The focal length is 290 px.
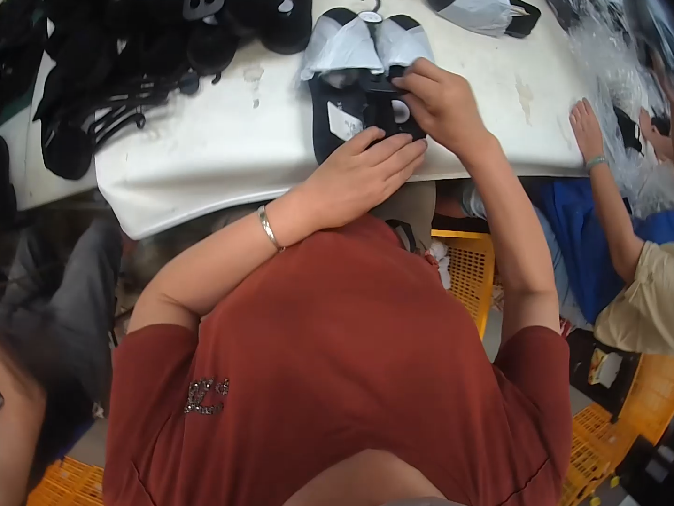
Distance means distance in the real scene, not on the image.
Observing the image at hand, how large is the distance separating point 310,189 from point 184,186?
0.697 ft

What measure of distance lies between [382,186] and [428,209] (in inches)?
12.13

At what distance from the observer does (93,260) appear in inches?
18.59

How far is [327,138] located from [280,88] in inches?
4.25

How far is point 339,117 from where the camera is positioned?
321 mm

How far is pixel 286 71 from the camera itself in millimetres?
371

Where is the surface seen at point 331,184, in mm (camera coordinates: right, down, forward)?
(-5, -77, 320)

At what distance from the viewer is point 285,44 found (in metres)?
0.35

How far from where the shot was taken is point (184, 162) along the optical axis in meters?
0.37

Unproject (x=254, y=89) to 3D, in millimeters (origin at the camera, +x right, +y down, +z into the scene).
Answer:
(-115, -245, 370)

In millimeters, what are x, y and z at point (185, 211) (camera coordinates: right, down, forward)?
(-241, -67, 415)

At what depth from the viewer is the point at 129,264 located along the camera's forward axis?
1.15 m

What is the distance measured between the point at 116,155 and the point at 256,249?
29.6cm

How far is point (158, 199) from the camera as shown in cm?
38.7

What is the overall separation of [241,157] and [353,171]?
7.17 inches

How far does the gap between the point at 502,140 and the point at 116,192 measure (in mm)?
666

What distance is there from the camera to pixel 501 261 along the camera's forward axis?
13.28 inches

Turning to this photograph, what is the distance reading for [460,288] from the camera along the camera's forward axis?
1.15 m
